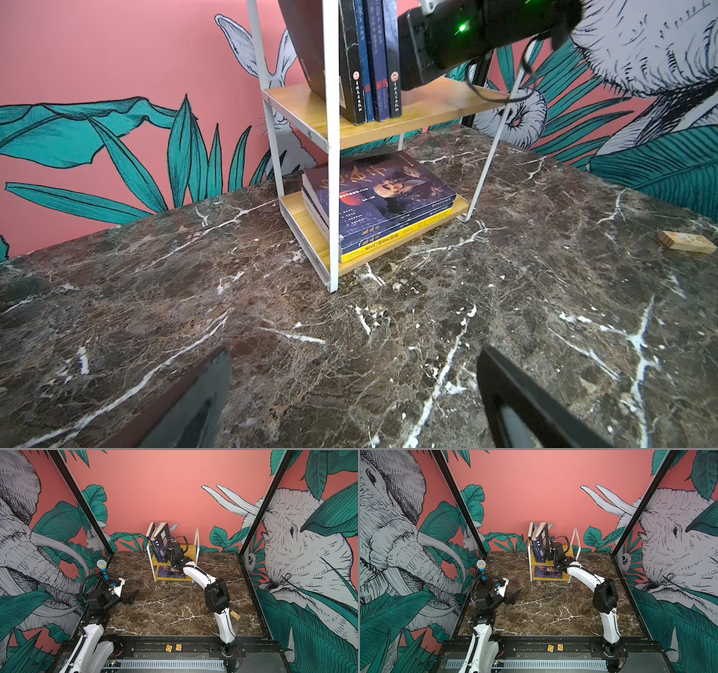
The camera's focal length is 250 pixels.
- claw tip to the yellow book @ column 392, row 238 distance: 0.290 m.
